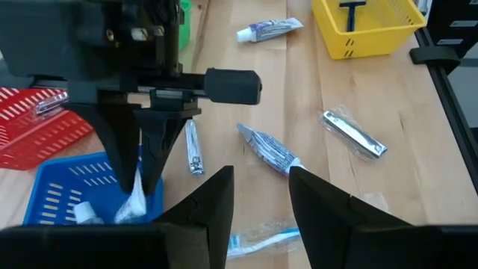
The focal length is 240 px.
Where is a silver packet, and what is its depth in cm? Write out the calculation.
Position in the image: (370, 149)
Endpoints: (322, 115), (381, 156)
Size in the image = √((381 − 322)² + (156 − 115)²) = 72 px
Real size ≈ 8.0 cm
Distance = focal length × real size / size in the image = 240 × 8.0 / 72 = 26.7 cm
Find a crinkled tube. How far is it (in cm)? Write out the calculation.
Position in the image: (269, 149)
Endpoints: (261, 157), (276, 140)
Size in the image = √((276 − 261)² + (157 − 140)²) = 23 px
Real size ≈ 2.6 cm
Distance = focal length × real size / size in the image = 240 × 2.6 / 23 = 27.1 cm
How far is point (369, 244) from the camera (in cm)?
5.1
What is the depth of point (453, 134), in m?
0.29
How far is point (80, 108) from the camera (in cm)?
16.0
